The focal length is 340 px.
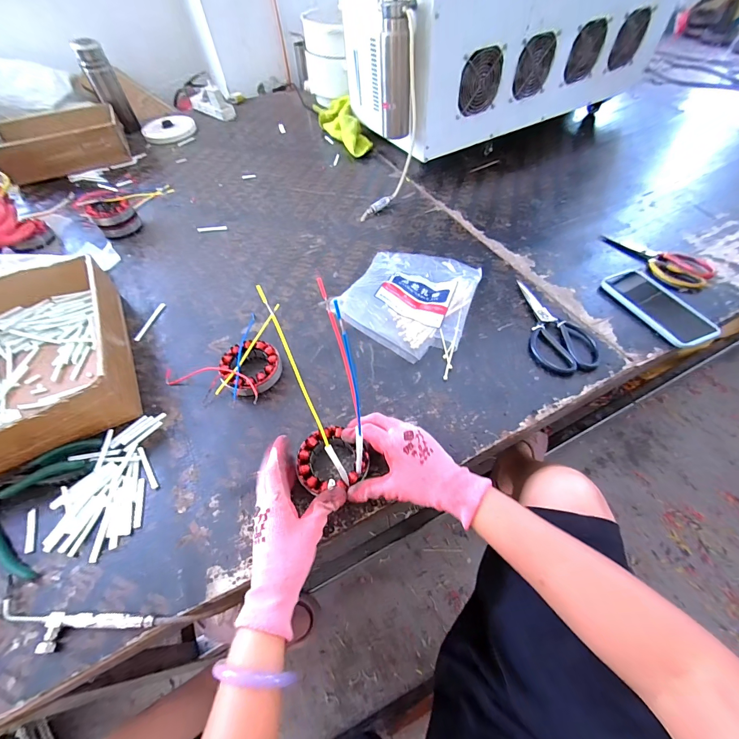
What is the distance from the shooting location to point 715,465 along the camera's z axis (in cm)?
92.7

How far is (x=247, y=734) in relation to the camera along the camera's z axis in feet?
0.834

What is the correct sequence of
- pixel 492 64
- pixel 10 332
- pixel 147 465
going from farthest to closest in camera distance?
pixel 492 64 > pixel 10 332 > pixel 147 465

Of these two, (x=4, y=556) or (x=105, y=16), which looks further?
(x=105, y=16)

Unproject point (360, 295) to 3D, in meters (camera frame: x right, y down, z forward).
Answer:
(-0.015, -0.117, 0.538)

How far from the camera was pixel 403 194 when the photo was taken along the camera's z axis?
807 millimetres

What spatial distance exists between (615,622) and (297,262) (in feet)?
2.225

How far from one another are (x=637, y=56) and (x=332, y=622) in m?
1.639

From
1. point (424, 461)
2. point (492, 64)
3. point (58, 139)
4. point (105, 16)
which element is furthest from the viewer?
point (105, 16)

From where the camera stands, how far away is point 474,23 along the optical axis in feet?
2.126

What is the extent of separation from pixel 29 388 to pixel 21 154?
2.458ft

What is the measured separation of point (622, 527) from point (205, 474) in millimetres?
1004

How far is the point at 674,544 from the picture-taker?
83.6 centimetres

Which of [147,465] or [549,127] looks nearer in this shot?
[147,465]

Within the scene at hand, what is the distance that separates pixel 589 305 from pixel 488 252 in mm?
207

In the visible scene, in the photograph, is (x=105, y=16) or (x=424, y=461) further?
(x=105, y=16)

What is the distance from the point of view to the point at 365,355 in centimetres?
53.5

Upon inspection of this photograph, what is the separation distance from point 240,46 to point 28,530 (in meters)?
1.519

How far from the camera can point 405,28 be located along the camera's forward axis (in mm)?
636

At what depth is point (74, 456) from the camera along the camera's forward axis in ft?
1.460

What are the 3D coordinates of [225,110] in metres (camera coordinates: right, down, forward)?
(-0.461, -0.831, 1.090)

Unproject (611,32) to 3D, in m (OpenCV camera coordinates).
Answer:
(0.585, -0.816, 0.821)

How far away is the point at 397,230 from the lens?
2.391ft
